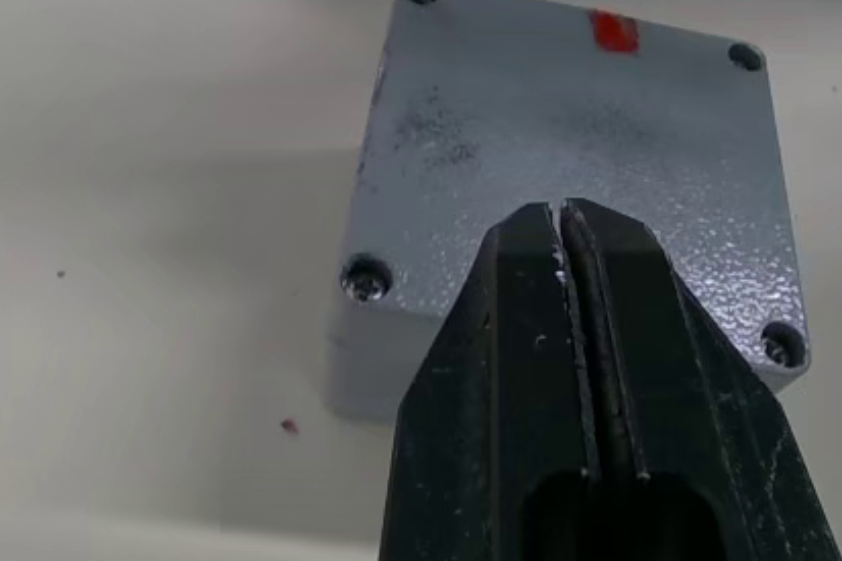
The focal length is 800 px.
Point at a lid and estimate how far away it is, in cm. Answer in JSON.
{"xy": [567, 156], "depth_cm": 13.8}
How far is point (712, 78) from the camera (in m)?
0.155
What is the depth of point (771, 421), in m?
0.062
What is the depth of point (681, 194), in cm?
13.9
